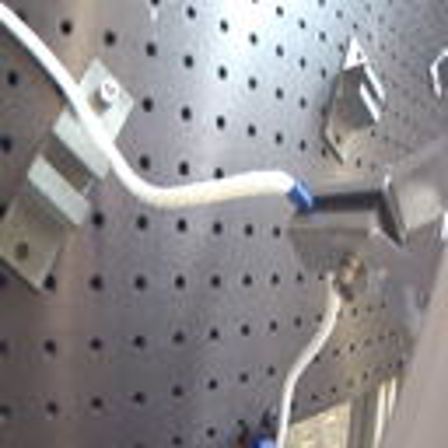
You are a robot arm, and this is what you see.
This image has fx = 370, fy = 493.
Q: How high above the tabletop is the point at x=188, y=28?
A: Relative to the tabletop, the height of the point at x=188, y=28 is 0.0 centimetres.
